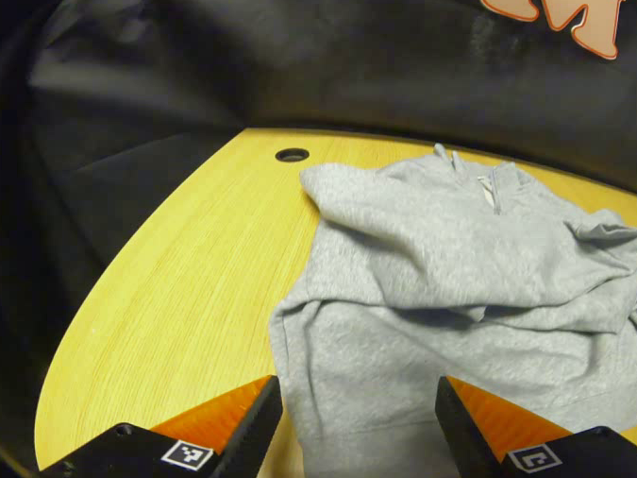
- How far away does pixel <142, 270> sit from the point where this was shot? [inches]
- About 11.0 in.
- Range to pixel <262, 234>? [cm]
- About 31.7 cm.
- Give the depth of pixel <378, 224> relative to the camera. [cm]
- About 23.5 cm.
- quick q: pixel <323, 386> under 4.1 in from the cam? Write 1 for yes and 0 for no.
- 0
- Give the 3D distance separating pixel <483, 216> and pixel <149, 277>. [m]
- About 0.342 m.
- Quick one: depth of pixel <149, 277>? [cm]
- About 27.1 cm.
